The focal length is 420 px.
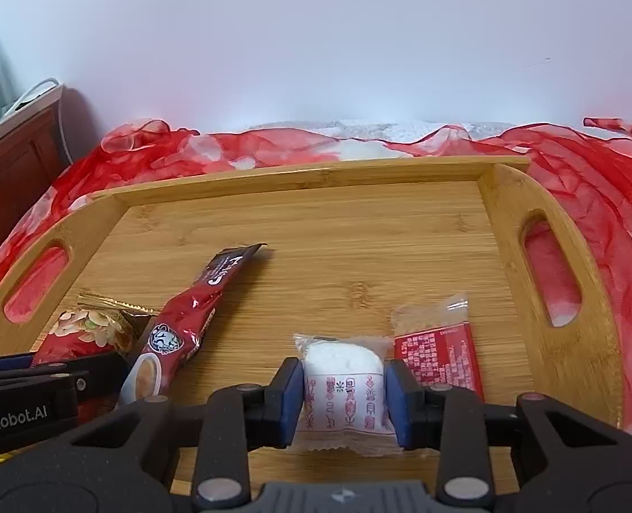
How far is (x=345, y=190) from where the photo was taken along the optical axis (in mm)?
318

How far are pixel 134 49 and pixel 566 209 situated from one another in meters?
0.585

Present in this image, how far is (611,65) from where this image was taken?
1.345 feet

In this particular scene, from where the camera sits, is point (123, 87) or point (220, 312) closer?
point (220, 312)

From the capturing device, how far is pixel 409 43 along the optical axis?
46.9cm

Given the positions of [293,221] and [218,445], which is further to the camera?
[293,221]

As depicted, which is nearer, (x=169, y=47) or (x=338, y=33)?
(x=338, y=33)

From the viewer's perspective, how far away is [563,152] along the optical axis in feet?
1.141

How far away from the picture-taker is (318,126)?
506 millimetres

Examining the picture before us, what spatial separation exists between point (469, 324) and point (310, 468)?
9.8cm

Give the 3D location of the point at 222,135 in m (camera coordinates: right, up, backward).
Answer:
(-0.103, 0.133, -0.447)

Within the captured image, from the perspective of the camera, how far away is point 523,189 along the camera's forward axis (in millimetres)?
246

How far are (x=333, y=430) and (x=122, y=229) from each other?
27.9 centimetres

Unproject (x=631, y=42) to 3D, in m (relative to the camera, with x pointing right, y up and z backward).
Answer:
(0.398, 0.282, -0.380)

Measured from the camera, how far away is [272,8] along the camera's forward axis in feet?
1.546

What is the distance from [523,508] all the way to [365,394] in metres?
0.087

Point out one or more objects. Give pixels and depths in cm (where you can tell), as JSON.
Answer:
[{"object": "white cake", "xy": [345, 386], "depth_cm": 13.5}, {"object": "clear-and-red sachet", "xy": [434, 345]}]

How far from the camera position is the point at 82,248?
310mm
